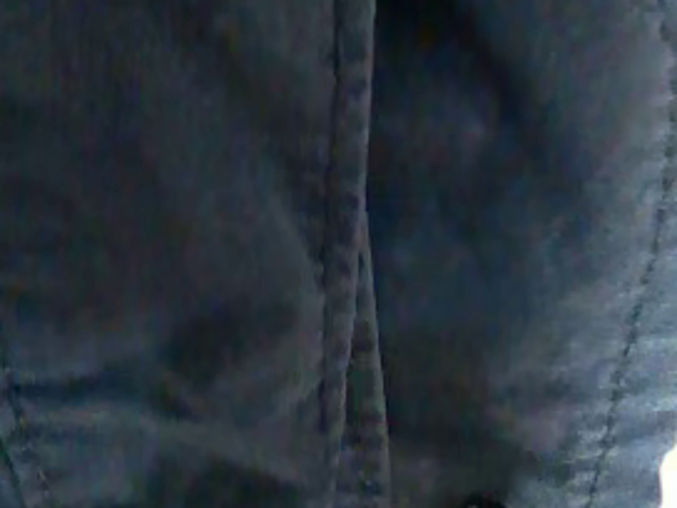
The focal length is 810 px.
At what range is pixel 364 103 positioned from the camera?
84 mm

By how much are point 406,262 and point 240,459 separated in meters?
0.03

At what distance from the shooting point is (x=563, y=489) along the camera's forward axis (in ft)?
0.34

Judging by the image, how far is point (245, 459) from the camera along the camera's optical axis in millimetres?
91

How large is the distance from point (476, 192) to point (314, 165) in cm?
1.9

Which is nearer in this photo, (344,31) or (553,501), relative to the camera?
(344,31)

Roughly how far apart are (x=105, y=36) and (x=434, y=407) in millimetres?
55

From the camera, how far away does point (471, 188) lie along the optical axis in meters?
0.09

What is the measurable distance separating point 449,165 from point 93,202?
38 millimetres

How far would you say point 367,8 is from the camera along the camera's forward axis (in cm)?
8.1

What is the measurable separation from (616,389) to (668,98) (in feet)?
0.11

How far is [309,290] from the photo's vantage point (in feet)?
0.29

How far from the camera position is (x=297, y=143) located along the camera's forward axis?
0.274ft

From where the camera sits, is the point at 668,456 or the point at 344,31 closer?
the point at 344,31

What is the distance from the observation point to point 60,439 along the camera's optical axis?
0.284ft

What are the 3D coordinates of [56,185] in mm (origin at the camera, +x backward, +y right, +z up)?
(-80, -29, 7)

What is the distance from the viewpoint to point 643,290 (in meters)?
0.10

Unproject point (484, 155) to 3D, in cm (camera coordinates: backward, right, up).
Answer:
(-9.0, 1.5, 1.1)

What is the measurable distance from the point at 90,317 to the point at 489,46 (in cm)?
5.0

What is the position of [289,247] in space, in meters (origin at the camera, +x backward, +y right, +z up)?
(-0.086, -0.005, 0.001)
